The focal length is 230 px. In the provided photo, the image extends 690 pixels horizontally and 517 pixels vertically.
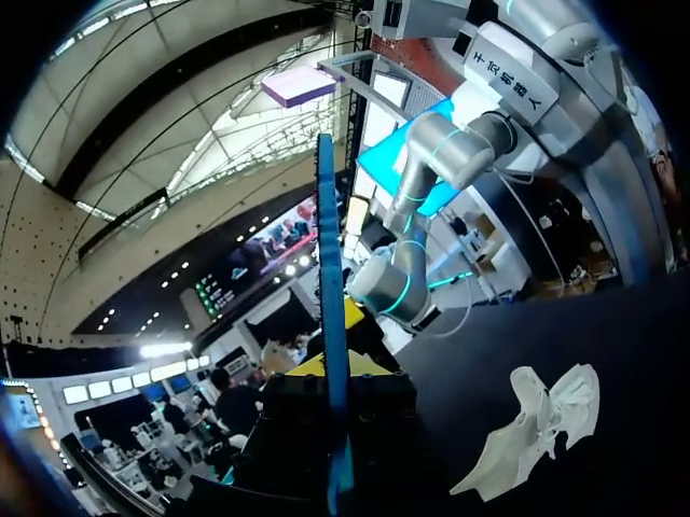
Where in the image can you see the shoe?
(534,425)

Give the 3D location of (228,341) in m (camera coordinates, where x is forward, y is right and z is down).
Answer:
(6.030, -3.481, 2.363)

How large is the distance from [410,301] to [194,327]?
24.304 ft

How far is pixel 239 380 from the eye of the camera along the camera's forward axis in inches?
175.56

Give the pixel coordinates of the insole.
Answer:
(327, 313)

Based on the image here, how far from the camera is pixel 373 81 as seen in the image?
257.7 centimetres

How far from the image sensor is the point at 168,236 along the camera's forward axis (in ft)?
15.87

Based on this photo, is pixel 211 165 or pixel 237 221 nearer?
pixel 211 165

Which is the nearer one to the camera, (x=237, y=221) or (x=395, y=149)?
(x=395, y=149)

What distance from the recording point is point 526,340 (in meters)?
0.38

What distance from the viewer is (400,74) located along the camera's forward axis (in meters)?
2.18

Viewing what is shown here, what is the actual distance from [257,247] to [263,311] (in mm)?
1942

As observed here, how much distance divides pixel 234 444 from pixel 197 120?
5.53 m

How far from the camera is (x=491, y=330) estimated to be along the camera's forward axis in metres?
0.55

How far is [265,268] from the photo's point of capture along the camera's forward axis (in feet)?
21.27

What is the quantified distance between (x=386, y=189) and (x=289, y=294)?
5.67 metres

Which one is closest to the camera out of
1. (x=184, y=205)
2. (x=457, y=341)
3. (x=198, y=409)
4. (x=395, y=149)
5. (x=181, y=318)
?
(x=457, y=341)

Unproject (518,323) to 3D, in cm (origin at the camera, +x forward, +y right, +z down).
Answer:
(46.0, 46.6, 15.8)

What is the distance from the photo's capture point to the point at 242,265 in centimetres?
638.3
